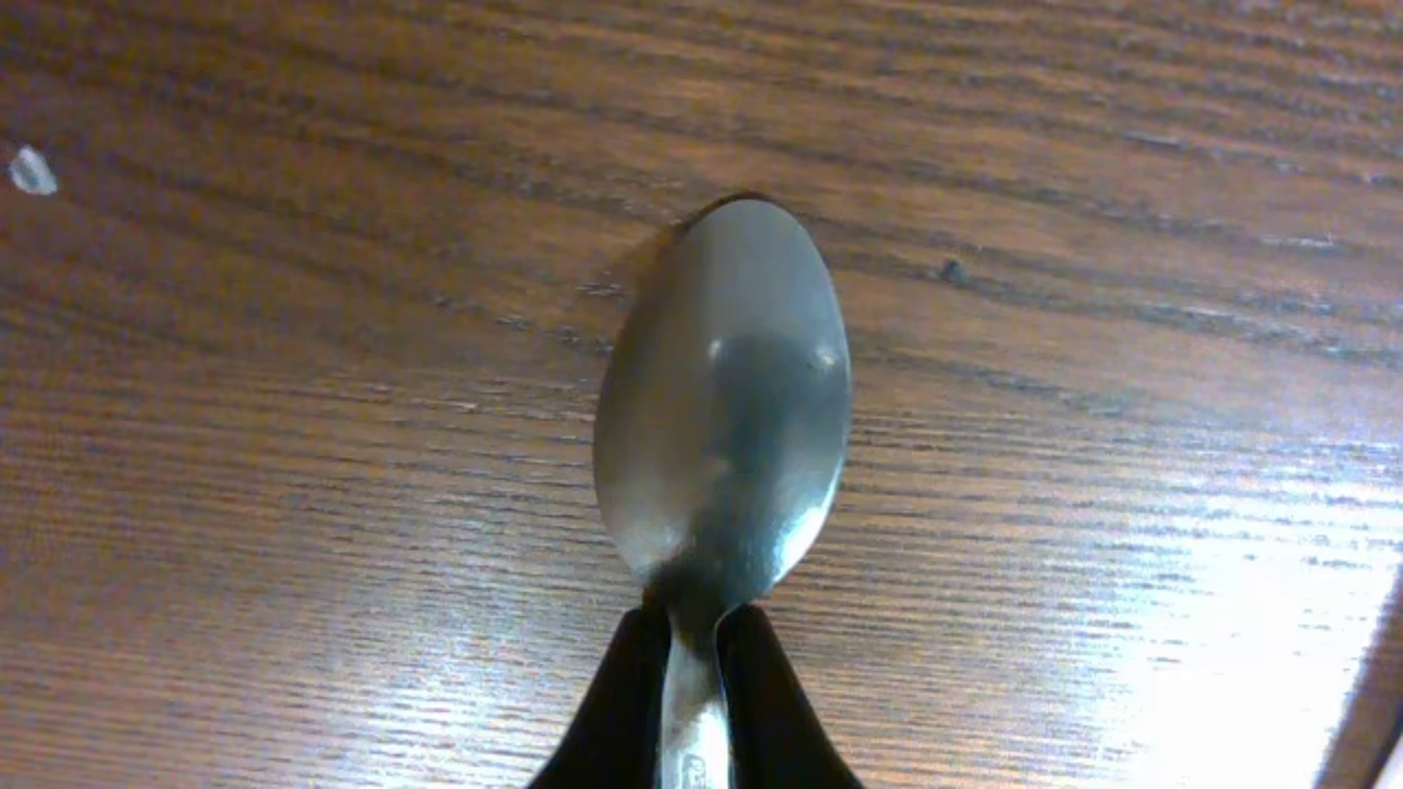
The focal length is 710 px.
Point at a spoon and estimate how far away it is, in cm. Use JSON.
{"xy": [728, 391], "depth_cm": 8.1}
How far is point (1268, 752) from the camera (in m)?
0.10
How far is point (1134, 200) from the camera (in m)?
0.08
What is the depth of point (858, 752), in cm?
10.1
